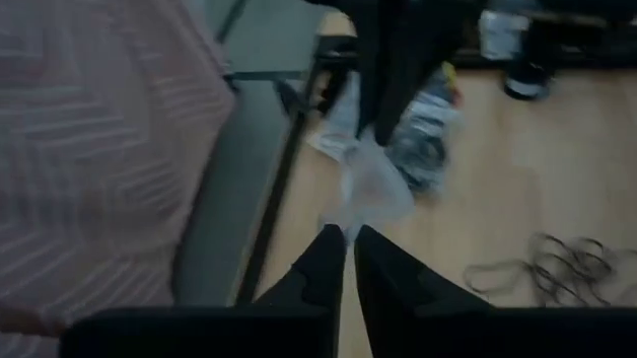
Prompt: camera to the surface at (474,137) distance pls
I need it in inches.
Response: 18.8 in

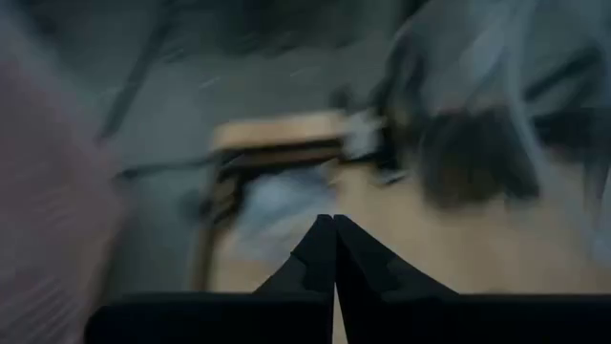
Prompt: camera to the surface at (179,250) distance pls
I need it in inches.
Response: 52.3 in

